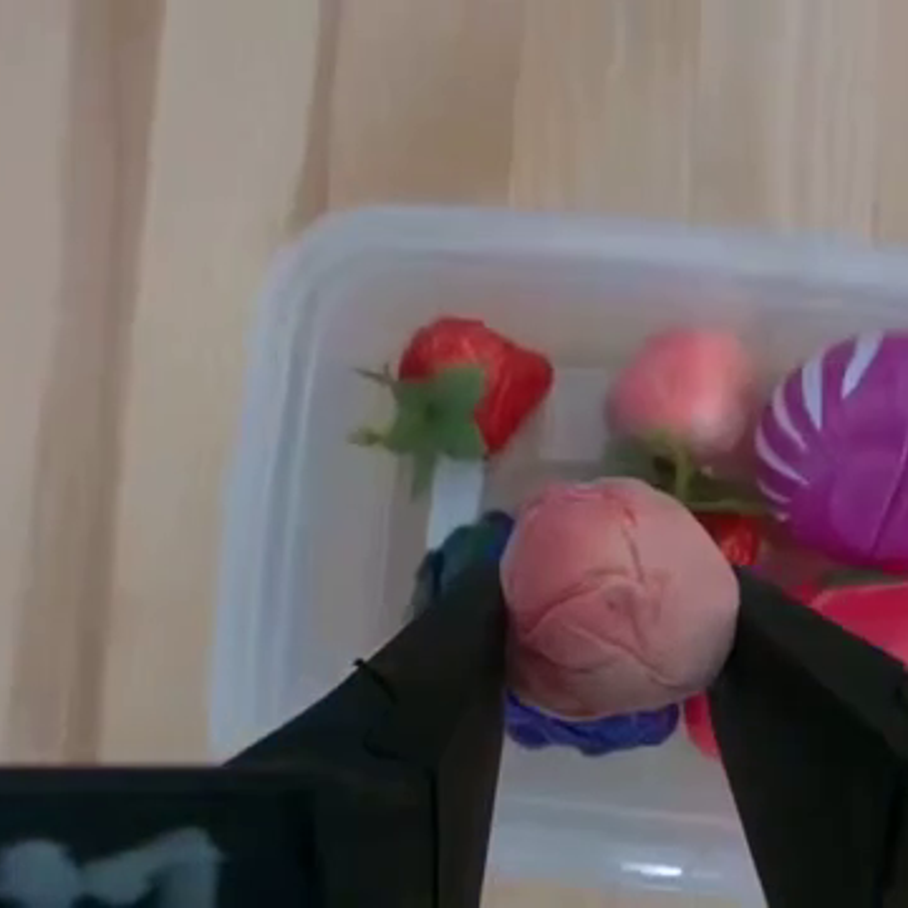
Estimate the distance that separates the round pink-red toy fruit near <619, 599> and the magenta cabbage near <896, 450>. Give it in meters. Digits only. 0.098
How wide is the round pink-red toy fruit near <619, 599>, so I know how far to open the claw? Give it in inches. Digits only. 1.0
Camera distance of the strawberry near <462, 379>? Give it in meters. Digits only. 0.172
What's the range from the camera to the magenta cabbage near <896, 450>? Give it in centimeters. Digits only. 15.9
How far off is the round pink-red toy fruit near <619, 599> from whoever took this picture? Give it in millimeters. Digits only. 85
